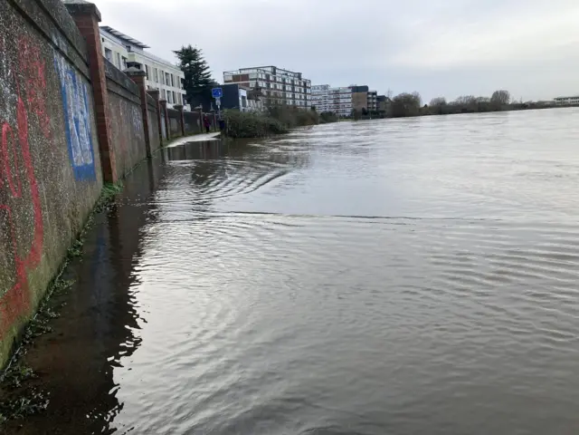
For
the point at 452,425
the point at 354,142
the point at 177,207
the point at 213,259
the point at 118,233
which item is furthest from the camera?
the point at 354,142

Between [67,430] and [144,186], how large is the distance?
8217mm

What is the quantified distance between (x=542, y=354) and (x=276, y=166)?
10.9 metres

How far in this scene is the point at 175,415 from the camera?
93.2 inches

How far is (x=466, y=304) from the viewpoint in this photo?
11.7ft

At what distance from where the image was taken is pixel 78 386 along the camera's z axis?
2609mm

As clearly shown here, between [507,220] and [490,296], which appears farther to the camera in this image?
[507,220]

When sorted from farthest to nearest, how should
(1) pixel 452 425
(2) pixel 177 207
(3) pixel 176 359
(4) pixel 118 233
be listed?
(2) pixel 177 207
(4) pixel 118 233
(3) pixel 176 359
(1) pixel 452 425

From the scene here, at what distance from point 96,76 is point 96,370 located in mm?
7450

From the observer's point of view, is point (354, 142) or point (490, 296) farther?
point (354, 142)

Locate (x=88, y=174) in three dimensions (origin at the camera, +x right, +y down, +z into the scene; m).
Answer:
(-2.92, -0.62, 6.96)

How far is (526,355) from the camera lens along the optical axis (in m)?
2.85

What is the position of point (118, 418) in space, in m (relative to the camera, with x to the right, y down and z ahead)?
(-0.84, 0.98, 2.35)

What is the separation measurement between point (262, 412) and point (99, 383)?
952 millimetres

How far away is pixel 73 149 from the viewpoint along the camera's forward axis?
19.6 ft

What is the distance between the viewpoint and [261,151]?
1925 cm

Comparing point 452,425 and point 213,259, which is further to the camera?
point 213,259

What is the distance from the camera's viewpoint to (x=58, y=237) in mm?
4422

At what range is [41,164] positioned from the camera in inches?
157

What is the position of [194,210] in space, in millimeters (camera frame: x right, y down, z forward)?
(-1454, -103, 7320)

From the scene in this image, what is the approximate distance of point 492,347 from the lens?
2936 millimetres

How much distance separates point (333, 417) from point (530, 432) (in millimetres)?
900

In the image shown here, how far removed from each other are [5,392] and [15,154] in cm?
159
